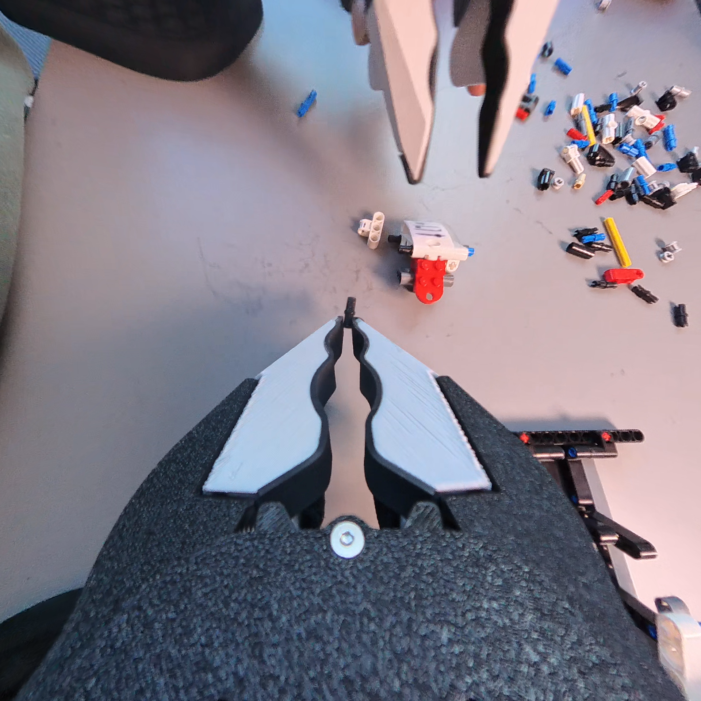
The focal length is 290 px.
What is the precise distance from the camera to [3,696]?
10.8 cm

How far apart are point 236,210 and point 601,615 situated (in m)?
0.229

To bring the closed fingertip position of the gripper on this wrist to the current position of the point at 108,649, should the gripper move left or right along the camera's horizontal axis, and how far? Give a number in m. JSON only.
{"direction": "left", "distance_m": 0.033}

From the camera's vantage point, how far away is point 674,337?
0.202 m

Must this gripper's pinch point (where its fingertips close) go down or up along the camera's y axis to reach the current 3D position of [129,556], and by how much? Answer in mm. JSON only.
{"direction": "down", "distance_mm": 51}

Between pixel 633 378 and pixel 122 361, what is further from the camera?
pixel 633 378

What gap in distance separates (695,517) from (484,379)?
0.471ft

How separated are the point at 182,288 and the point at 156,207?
6.0cm

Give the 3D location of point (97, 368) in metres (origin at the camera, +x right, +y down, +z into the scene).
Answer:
(-0.138, 0.010, 0.160)

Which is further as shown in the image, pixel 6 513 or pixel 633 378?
pixel 633 378

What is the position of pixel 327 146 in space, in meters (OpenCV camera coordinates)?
(-0.017, -0.148, 0.213)

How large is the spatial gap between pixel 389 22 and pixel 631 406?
241mm

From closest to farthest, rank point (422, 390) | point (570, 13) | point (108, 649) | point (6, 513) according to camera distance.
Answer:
point (108, 649), point (422, 390), point (6, 513), point (570, 13)

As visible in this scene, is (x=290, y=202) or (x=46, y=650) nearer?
(x=46, y=650)

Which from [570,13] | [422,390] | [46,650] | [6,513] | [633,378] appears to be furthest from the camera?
[570,13]

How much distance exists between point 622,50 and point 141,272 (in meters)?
0.455

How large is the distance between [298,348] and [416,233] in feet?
0.358

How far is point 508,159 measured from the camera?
22.7 centimetres

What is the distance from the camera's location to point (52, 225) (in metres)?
0.177

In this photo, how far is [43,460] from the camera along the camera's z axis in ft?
0.481

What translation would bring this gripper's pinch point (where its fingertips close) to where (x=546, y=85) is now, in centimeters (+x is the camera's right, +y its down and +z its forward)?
(16.8, -21.3, 9.9)

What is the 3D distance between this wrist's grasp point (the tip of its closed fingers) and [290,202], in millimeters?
105

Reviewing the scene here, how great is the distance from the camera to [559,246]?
21.2 centimetres

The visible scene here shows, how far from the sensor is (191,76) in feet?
0.693

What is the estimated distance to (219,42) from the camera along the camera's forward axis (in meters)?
0.211

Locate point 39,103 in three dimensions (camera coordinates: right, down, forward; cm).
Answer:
(-20.8, -16.5, 19.6)

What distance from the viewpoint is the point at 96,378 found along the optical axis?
15.9 centimetres
